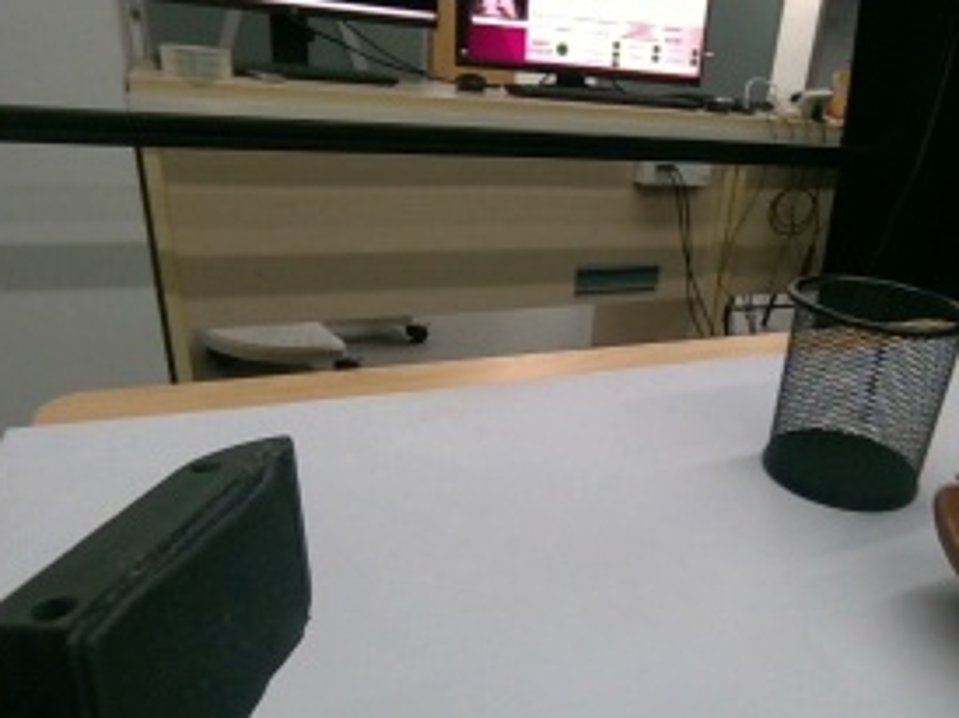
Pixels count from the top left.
Q1. To line the black horizontal bar seen at (271, 138) up horizontally with the cup seen at (880, 330) in the image, which way should it not slide, right or left?
A. right
B. left
A1. B

Q2. Would moving the cup seen at (880, 330) leftward in the camera view bring it horizontally closer to the black horizontal bar seen at (271, 138)?
A. yes
B. no
A2. A

